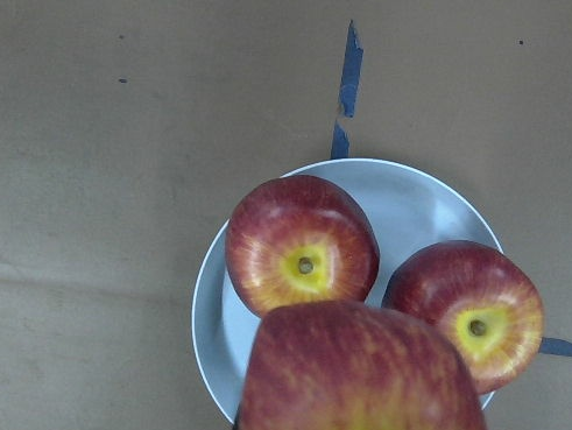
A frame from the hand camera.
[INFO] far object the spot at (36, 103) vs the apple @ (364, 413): The spot at (36, 103)
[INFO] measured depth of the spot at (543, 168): 308 mm
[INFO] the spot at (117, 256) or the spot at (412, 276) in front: The spot at (412, 276)
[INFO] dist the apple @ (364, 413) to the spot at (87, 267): 253 mm
